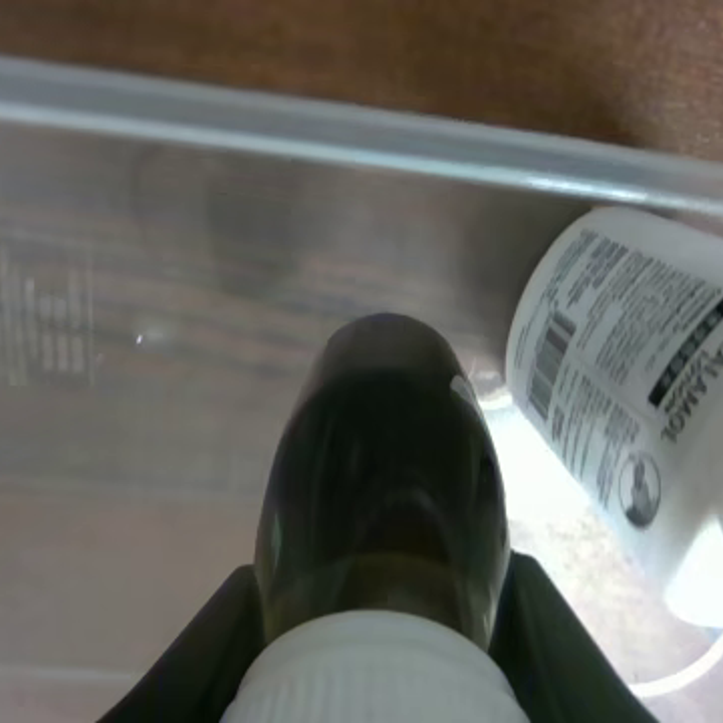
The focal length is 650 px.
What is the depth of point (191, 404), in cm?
20.1
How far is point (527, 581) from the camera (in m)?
0.082
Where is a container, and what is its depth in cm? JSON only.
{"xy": [169, 221], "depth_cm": 17.9}
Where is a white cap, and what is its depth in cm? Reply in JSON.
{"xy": [380, 665], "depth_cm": 6.2}
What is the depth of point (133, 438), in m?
0.205
